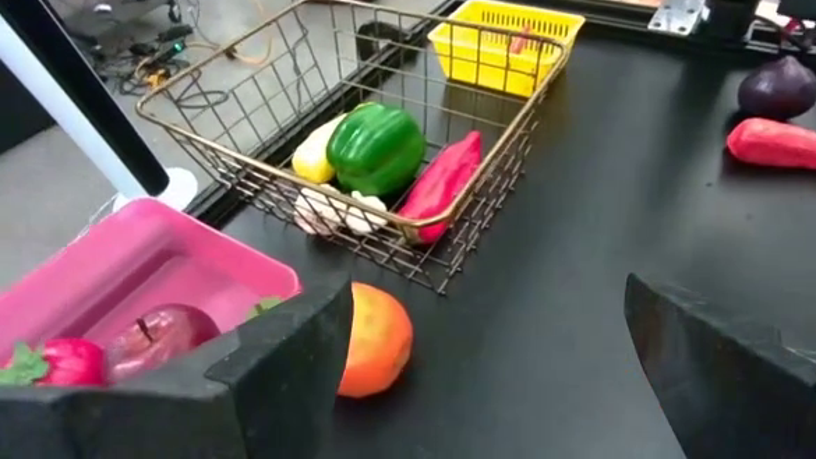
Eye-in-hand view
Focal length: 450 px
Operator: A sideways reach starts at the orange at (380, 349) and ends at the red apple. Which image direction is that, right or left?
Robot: left
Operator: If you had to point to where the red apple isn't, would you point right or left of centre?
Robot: right
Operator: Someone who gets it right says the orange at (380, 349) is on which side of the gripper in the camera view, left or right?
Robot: left
